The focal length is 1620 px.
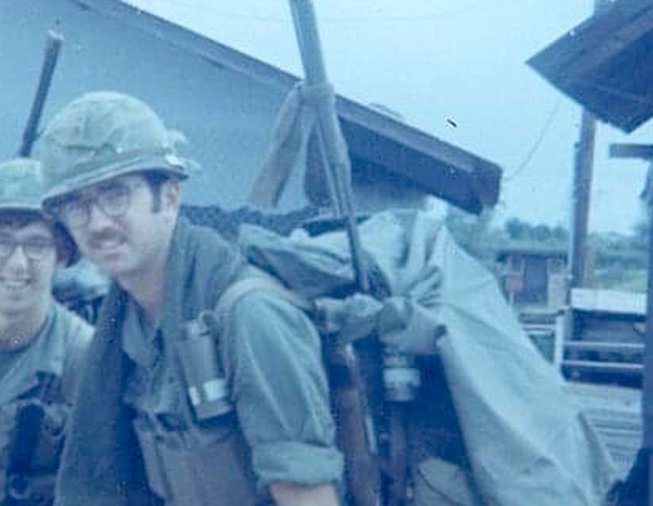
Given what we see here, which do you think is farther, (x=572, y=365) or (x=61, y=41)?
(x=572, y=365)

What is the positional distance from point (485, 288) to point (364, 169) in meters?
7.74

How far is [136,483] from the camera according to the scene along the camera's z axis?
315 cm

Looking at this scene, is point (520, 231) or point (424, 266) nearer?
point (424, 266)

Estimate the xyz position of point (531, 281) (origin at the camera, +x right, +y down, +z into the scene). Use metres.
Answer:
(4.40, 0.62, 35.06)

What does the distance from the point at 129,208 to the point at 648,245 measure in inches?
345

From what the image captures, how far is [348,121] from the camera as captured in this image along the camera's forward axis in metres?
9.89

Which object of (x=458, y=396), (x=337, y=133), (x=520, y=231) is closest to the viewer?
(x=458, y=396)

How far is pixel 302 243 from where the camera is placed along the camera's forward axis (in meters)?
2.91

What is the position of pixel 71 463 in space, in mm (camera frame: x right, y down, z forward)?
(-493, 408, 3096)

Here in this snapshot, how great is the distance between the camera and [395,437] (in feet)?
9.55

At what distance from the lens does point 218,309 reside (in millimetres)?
2739

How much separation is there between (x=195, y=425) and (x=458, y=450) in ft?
1.57

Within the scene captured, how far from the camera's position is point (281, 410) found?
8.60ft

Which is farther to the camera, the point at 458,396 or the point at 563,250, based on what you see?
the point at 563,250

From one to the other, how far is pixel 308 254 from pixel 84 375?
1.70 feet

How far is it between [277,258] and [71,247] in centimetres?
97

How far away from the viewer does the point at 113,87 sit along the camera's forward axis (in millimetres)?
10047

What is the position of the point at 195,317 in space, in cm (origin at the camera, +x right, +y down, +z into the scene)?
(-23, 11, 282)

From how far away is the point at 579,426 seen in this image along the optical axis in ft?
9.79

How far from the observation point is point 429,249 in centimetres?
320

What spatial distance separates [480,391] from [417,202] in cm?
957

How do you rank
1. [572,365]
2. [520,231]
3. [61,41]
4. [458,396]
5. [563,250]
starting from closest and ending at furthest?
[458,396]
[61,41]
[572,365]
[563,250]
[520,231]
